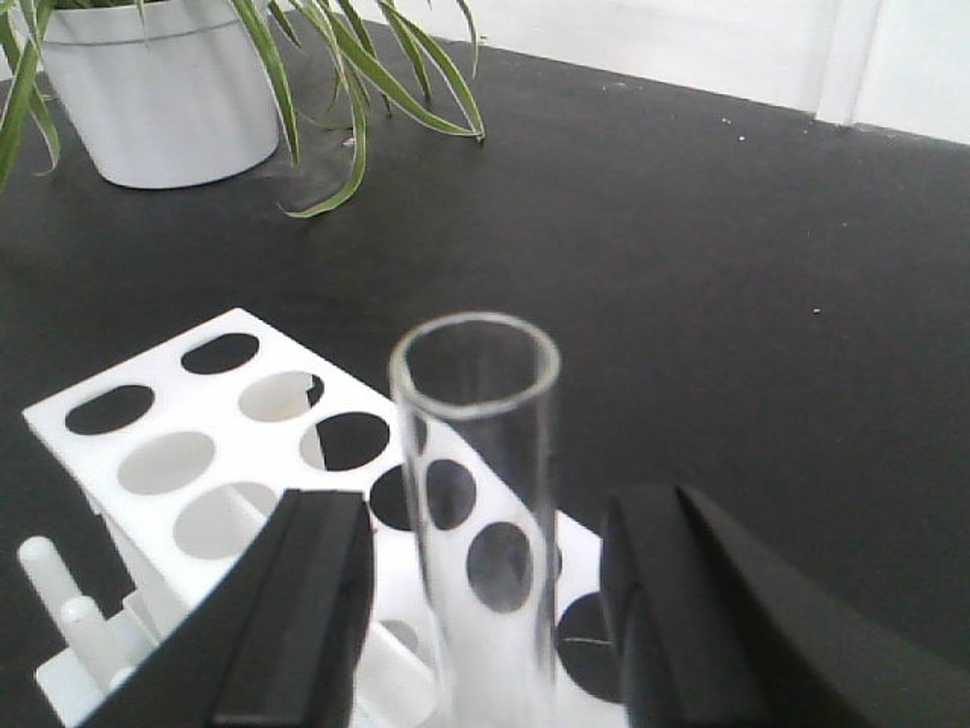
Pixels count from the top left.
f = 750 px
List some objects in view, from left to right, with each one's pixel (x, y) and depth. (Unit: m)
1. white plant pot: [182, 96], 0.518 m
2. green spider plant: [358, 69], 0.626 m

